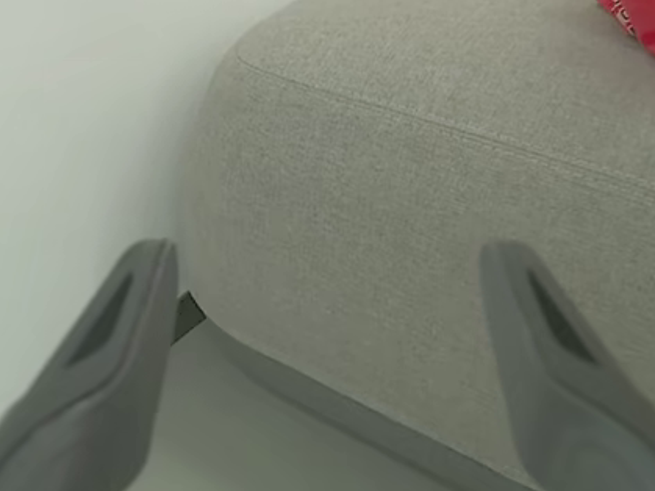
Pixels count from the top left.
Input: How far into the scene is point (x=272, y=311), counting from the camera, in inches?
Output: Point (x=272, y=311) sits about 21.7 in away.
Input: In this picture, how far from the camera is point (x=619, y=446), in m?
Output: It's 0.073 m away.
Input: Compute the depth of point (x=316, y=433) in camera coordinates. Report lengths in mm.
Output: Maybe 669 mm.
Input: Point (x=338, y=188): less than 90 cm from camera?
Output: yes
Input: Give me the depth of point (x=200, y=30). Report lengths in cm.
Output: Its depth is about 60.0 cm.
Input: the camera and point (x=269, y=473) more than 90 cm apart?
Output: no
